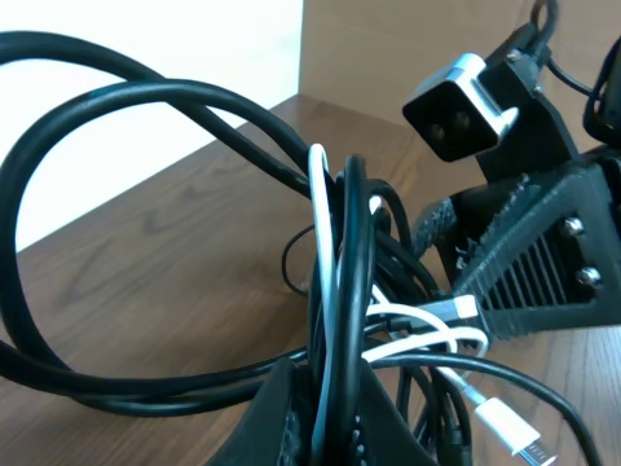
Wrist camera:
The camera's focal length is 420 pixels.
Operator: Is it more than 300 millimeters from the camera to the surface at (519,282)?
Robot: No.
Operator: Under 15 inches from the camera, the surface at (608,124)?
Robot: Yes.
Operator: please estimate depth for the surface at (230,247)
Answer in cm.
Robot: 54.3 centimeters.
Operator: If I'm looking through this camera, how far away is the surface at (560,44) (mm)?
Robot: 690 millimeters.
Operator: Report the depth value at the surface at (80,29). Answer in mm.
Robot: 473 millimeters.
